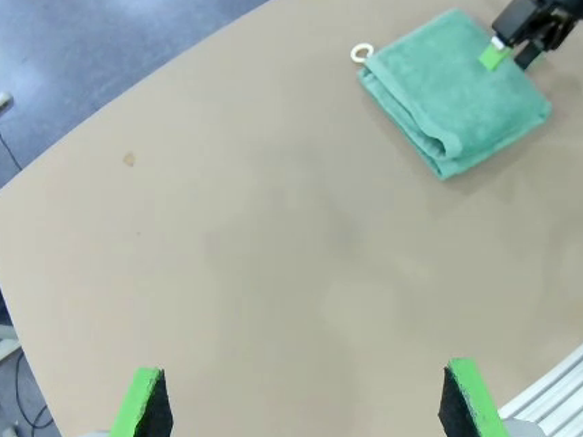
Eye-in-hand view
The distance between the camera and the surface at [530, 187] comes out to 20.8 inches.
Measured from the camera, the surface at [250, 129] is 23.9 inches away.
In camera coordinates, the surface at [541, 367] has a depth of 18.5 inches.
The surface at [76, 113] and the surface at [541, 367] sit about 70.1 inches from each other.
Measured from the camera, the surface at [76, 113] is 69.0 inches away.
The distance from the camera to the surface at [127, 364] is 21.5 inches.
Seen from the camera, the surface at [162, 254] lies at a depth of 22.8 inches.
